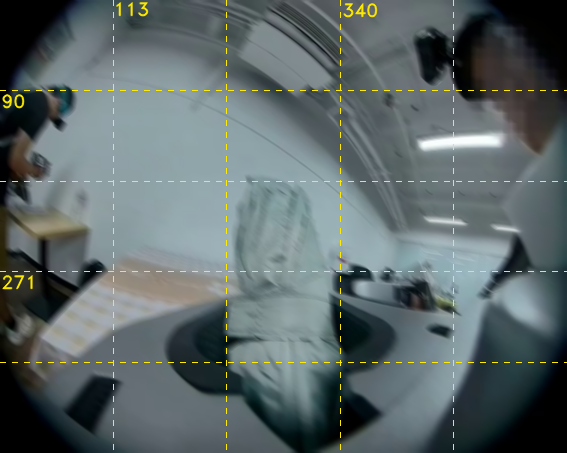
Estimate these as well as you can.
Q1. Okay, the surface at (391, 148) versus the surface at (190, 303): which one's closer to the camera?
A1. the surface at (190, 303)

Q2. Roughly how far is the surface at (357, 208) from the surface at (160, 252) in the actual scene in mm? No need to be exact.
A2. approximately 2776 mm

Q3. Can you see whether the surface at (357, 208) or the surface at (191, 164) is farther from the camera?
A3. the surface at (357, 208)

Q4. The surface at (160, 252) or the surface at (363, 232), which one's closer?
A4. the surface at (160, 252)

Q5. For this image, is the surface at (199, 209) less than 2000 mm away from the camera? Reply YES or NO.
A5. YES

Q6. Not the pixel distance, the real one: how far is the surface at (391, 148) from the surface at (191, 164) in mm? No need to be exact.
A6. approximately 3368 mm

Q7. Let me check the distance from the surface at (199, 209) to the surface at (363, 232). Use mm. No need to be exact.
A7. approximately 2793 mm

